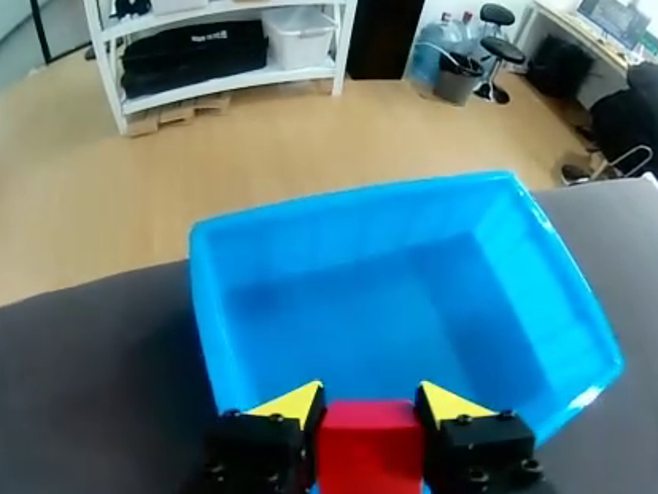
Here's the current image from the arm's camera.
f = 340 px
> Of the spot at (444, 199) and the spot at (545, 83), which is a longer way from the camera? Answer in a sentence.
Of the spot at (444, 199) and the spot at (545, 83), the one with the larger depth is the spot at (545, 83).
> Estimate how far the spot at (423, 35) lies from the spot at (112, 307) in the physical scene. Roughly is fine. Answer in a sentence.
Taking depth into account, the spot at (112, 307) and the spot at (423, 35) are 2000mm apart.
> Where along the depth axis is the spot at (584, 138), counting from the camera? Roughly is fine. Answer in a sentence.
In this image, the depth of the spot at (584, 138) is roughly 1837mm.
> Give me the range from the camera to the spot at (423, 35). Roughly is fine. Answer in a sentence.
The camera is separated from the spot at (423, 35) by 1600mm.
> Of the spot at (166, 286) and the spot at (464, 234), which has the smaller depth? Answer in a sentence.
Of the spot at (166, 286) and the spot at (464, 234), the lower depth value goes to the spot at (166, 286).
> How far are the spot at (166, 286) and the spot at (464, 234) from each other? Roughly is fine. Tell me briefly.
Straight-line distance, the spot at (166, 286) to the spot at (464, 234): 243mm.
